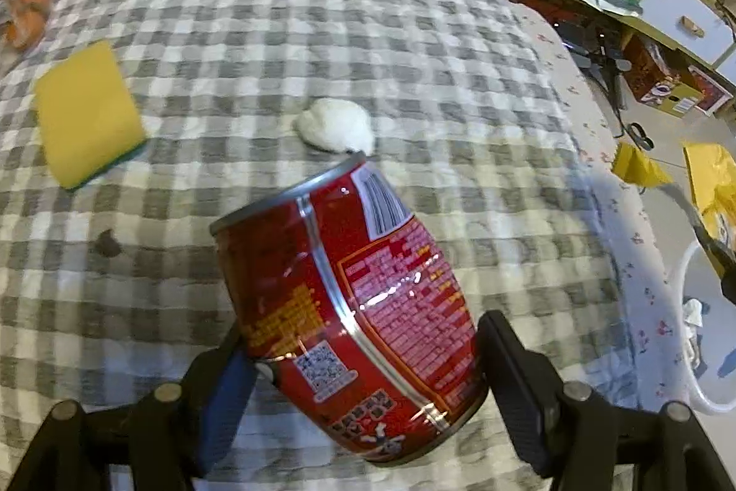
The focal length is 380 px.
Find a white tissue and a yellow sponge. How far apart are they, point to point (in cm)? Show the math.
White tissue: at (336, 126), depth: about 20.3 cm
Yellow sponge: at (84, 106), depth: about 15.9 cm
Gap in the image plane: about 13.9 cm
Depth gap = 20.3 - 15.9 = 4.4 cm
Straight-line distance = sqrt(gap in the image plane^2 + depth gap^2) = sqrt(13.9^2 + 4.4^2) = 14.6 cm
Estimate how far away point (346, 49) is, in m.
0.254
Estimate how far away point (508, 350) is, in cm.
8.5
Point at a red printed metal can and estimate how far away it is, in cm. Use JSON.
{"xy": [349, 302], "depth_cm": 8.3}
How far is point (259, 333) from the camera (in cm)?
8.5
